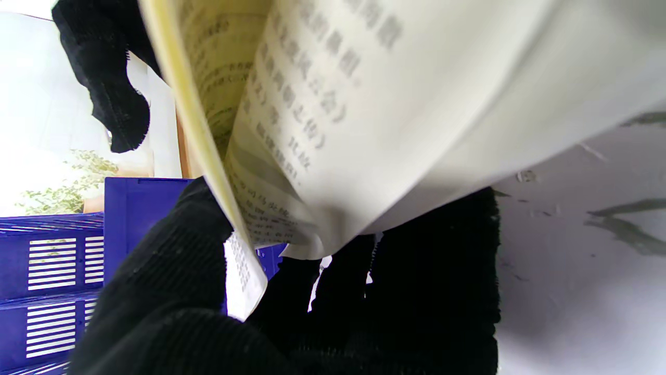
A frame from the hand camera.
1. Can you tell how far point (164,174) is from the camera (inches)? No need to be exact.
28in
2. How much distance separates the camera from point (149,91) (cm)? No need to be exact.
86cm
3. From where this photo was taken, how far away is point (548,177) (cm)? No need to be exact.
9cm
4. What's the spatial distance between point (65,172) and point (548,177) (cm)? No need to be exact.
82cm
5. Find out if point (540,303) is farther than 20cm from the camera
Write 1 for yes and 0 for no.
0
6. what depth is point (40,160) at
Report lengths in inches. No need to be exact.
24in
